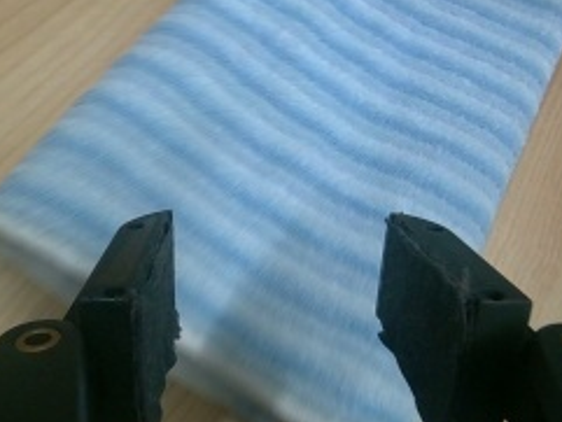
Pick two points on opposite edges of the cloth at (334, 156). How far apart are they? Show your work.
Physical size ~ 14.6 cm
Opposite edges: (109, 68), (491, 219)
Size in the image = sqrt((491 - 109)**2 + (219 - 68)**2) = 411 px
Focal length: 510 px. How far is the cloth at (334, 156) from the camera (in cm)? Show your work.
Distance from the camera = focal length * physical size / size in the image = 510 * 14.6 / 411 = 18.1 cm
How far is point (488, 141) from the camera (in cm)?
19.2
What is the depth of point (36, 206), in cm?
15.4
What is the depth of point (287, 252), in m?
0.16
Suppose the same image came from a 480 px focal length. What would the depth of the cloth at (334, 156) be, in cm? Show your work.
Distance from the camera = focal length * physical size / size in the image = 480 * 14.6 / 411 = 17.1 cm
